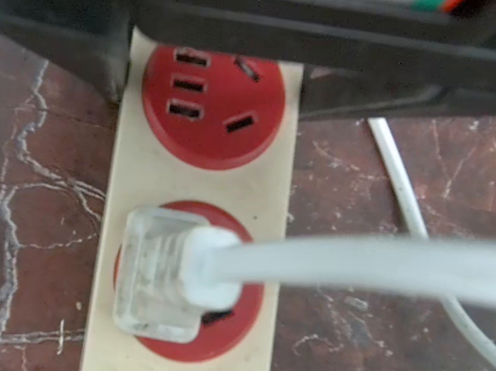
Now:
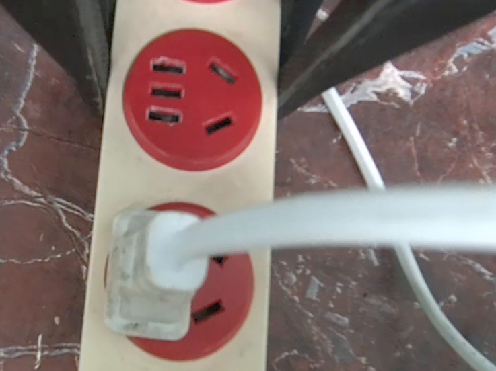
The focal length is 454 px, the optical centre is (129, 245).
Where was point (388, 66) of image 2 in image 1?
hidden
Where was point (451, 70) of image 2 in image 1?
hidden
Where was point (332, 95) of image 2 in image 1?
hidden
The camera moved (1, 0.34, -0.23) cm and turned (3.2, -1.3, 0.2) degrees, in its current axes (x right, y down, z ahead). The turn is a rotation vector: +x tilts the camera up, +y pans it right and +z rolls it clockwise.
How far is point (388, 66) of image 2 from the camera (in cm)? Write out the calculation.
Match in image 1: hidden, so can't triangulate
Depth ~ 16.5 cm
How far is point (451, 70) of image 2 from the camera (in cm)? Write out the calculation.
Match in image 1: hidden, so can't triangulate
Depth ~ 16.7 cm
